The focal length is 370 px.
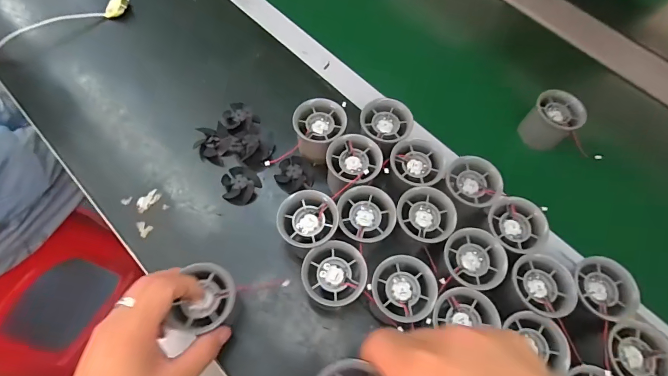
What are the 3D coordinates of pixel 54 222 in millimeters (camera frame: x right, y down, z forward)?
(-504, 62, 669)

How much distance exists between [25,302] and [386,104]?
75.3cm

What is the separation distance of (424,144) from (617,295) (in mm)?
222

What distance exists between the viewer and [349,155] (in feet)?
1.282

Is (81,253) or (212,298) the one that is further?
(81,253)

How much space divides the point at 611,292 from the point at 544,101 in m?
0.228

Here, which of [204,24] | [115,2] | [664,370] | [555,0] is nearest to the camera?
[664,370]

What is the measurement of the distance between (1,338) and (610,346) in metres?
0.917

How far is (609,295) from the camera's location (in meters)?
0.341

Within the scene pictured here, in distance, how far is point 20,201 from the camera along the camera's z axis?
582mm

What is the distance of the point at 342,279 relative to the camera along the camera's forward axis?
1.100ft

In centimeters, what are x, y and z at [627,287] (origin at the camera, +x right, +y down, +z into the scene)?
(26.6, 9.0, 33.5)

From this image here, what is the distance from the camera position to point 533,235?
0.357 meters

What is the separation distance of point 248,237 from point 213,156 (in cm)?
28.0

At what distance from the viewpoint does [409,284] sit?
336mm

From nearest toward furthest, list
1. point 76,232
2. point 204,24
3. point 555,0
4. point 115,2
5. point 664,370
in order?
point 664,370, point 115,2, point 204,24, point 555,0, point 76,232

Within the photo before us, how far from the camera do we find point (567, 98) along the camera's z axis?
430 mm

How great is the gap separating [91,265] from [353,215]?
0.658 meters

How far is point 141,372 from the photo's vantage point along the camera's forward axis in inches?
10.18

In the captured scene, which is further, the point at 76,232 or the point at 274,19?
the point at 76,232

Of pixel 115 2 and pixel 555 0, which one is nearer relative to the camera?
pixel 115 2

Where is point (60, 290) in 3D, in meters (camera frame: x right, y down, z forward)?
(-0.532, 0.199, 0.722)

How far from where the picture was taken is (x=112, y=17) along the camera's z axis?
51.1cm
